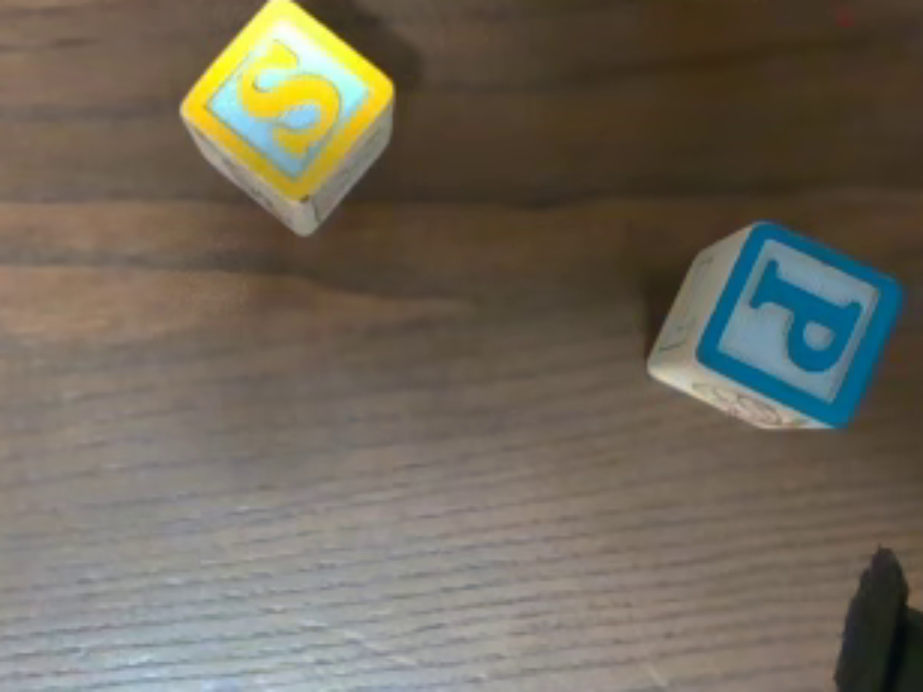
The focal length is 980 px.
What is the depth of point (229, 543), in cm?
20.5
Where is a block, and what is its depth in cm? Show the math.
Position in the image: (289, 106)
Opposite edges: (237, 181), (350, 45)
Size in pixels = √((350 − 237)² + (181 − 45)²) = 177 px
Actual size ≈ 3.3 cm
Depth = focal length × actual size / size in pixels = 980 × 3.3 / 177 = 18.3 cm
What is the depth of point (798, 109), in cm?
20.9
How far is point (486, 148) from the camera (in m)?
0.210
